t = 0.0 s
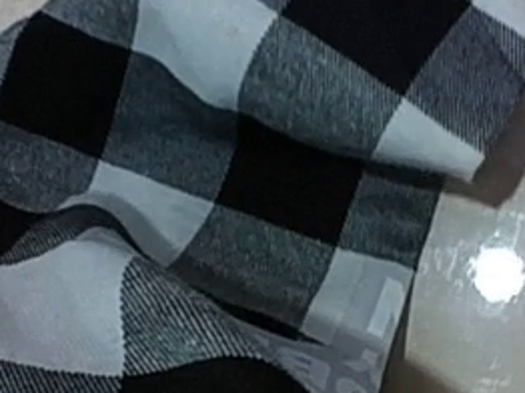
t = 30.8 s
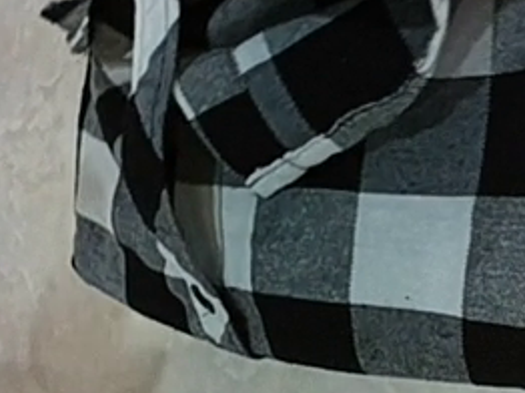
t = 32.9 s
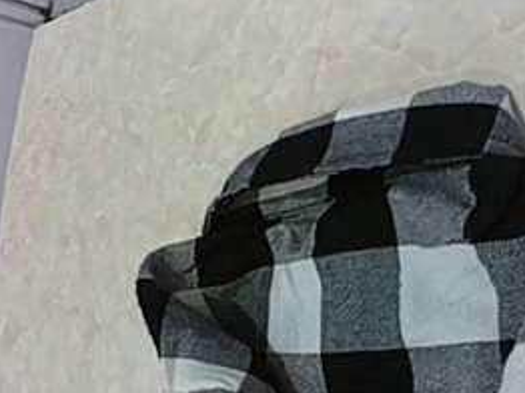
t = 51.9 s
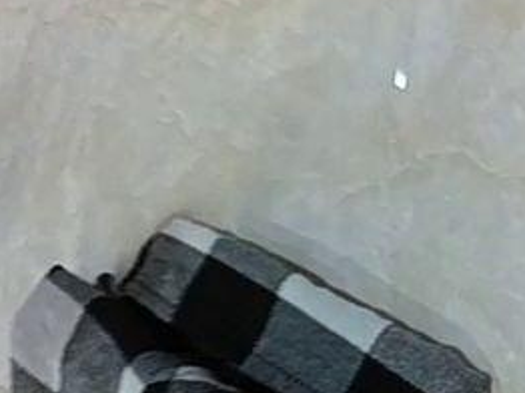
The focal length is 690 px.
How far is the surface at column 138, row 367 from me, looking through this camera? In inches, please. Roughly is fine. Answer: 9 inches.
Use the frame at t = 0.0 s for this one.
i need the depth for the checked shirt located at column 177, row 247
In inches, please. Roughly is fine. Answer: 7 inches.
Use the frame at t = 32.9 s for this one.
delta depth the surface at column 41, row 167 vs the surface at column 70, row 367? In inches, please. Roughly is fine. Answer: 4 inches.
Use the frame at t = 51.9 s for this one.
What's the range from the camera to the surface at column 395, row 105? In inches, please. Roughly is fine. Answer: 9 inches.
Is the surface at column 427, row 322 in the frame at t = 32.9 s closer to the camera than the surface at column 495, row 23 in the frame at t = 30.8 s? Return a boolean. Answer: False
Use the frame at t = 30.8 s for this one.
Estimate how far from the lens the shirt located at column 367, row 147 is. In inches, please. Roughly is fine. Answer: 9 inches.
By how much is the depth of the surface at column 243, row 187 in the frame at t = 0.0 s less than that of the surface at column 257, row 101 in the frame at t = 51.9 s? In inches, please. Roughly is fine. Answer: 3 inches.
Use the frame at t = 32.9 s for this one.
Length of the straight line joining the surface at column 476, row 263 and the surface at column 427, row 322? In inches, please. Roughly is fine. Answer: 1 inch.
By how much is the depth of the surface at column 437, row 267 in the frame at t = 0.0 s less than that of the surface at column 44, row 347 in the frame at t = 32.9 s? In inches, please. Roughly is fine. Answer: 13 inches.
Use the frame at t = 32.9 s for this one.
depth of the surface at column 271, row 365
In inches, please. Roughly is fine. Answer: 12 inches.
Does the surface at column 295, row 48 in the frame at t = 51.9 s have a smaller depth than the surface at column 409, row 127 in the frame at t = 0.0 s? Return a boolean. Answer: False
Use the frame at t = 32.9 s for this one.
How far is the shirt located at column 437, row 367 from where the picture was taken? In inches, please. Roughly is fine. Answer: 9 inches.
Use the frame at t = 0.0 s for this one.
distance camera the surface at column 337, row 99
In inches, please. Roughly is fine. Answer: 7 inches.
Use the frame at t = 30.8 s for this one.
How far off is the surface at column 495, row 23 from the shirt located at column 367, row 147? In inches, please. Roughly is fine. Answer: 2 inches.
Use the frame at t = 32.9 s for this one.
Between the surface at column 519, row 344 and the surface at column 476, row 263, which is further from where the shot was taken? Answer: The surface at column 476, row 263.
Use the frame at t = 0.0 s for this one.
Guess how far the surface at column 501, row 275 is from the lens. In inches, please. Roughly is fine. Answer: 7 inches.
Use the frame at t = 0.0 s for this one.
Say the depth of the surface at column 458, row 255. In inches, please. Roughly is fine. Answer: 7 inches.
